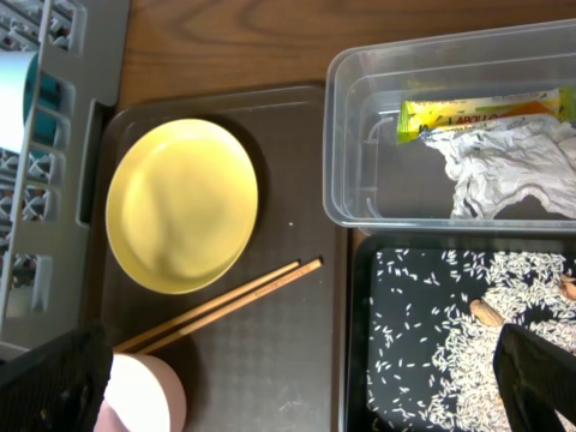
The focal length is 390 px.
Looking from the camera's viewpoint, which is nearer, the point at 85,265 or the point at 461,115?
the point at 461,115

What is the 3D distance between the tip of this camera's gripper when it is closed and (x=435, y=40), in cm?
25.9

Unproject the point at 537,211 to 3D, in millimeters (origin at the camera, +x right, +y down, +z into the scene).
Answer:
(201, -3, 307)

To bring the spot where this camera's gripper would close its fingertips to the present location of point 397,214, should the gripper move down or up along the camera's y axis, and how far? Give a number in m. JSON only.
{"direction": "up", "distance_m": 0.036}

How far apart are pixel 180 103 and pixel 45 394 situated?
414 mm

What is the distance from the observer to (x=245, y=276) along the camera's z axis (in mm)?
393

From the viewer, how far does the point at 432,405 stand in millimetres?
321

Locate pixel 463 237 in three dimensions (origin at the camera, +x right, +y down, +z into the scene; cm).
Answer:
(15.0, 1.8, 32.7)

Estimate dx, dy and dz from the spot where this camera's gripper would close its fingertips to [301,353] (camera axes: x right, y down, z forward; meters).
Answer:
(0.011, 0.093, 0.267)

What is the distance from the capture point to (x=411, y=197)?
0.347m

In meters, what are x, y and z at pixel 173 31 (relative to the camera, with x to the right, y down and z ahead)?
(-0.139, -0.224, 0.473)

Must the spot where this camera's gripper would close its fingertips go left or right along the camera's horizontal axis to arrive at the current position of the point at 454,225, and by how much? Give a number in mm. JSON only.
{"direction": "right", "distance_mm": 125}

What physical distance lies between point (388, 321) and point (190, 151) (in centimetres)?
27.0

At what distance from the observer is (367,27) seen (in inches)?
15.36

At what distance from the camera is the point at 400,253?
1.136 feet

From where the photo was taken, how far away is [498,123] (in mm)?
306

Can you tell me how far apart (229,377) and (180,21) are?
41.1cm

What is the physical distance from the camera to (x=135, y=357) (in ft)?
1.269

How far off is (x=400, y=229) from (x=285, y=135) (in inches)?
6.13

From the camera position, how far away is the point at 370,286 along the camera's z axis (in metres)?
0.352

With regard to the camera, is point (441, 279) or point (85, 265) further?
point (85, 265)

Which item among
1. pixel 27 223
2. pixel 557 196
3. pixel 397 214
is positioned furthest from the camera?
pixel 27 223

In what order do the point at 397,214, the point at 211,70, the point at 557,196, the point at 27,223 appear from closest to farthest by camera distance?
the point at 557,196 < the point at 397,214 < the point at 27,223 < the point at 211,70

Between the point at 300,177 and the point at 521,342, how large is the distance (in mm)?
313

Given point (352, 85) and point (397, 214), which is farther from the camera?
point (397, 214)

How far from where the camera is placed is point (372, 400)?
1.105 ft

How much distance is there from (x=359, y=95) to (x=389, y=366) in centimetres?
23.3
